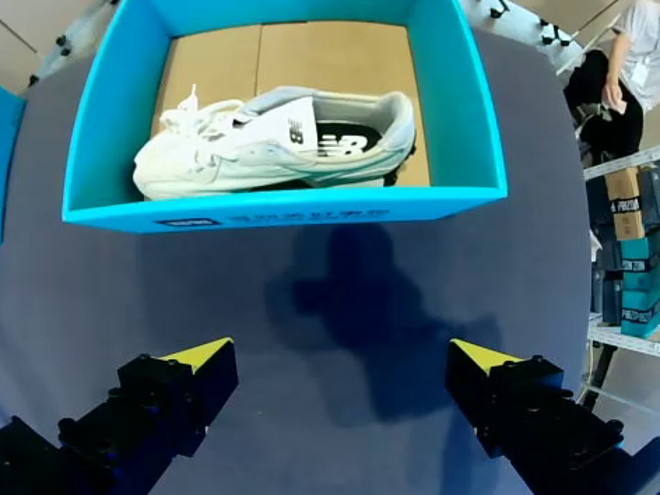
Prompt: how far apart the white shoe at (283, 139) and the point at (572, 285)
In centimeters, please.
Response: Roughly 46.8cm.

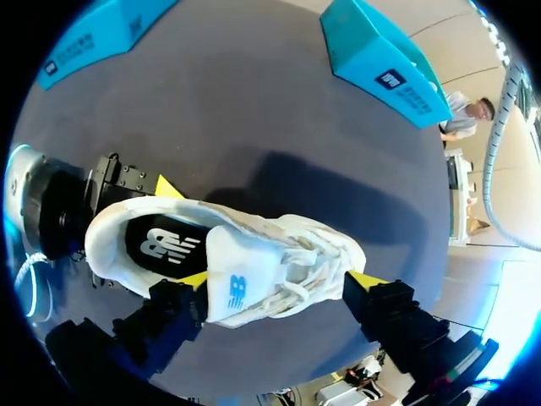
Prompt: how far apart the point at (161, 136) and the point at (229, 92)
In centimeters, please.
Response: Roughly 11.0cm.

